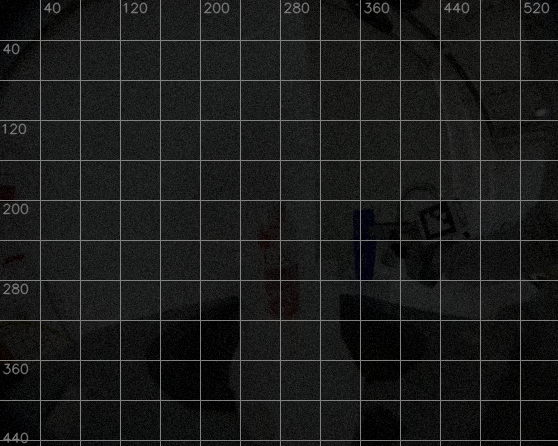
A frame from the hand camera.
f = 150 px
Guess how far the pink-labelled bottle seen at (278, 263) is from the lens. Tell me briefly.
Estimated at 0.241 m.
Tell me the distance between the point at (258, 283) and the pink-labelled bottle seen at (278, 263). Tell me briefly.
About 0.138 m.
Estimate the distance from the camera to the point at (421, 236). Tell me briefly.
Looks like 0.199 m.
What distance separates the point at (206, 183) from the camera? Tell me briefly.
Estimated at 0.323 m.
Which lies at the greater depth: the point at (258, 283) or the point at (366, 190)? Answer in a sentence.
The point at (366, 190) is further.
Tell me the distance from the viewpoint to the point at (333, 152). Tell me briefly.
About 0.540 m from the camera.
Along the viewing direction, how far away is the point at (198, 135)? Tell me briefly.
Roughly 0.307 m from the viewpoint.
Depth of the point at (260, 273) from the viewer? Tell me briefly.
Depth: 0.256 m.
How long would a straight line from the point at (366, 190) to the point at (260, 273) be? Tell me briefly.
Estimated: 0.567 m.
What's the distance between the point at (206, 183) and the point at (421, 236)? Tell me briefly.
Close to 0.440 m.
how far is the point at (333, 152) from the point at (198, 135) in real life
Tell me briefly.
About 0.467 m apart.
